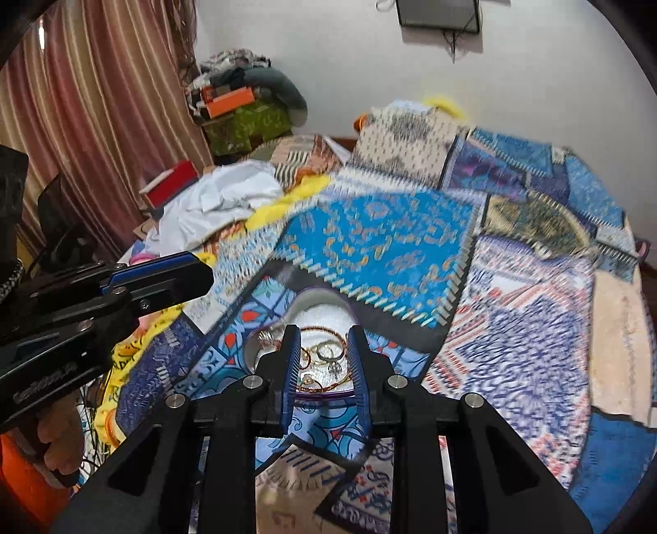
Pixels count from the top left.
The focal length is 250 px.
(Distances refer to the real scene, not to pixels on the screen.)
range point (310,463) to point (485,362): 14 centimetres
point (310,463) depth from viewpoint: 13 centimetres
dist point (313,122) to point (290,199): 134 centimetres
